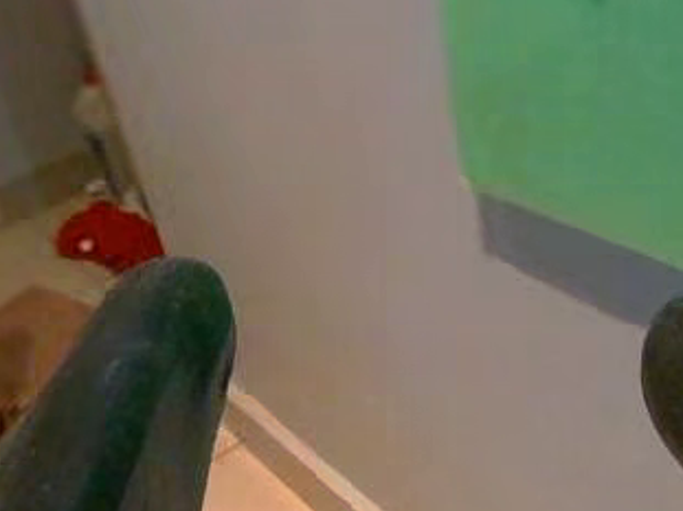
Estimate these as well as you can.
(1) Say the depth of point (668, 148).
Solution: Approximately 352 mm.
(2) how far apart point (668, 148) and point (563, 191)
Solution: They're about 75 mm apart.
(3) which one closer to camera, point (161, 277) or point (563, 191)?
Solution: I'd say point (161, 277).
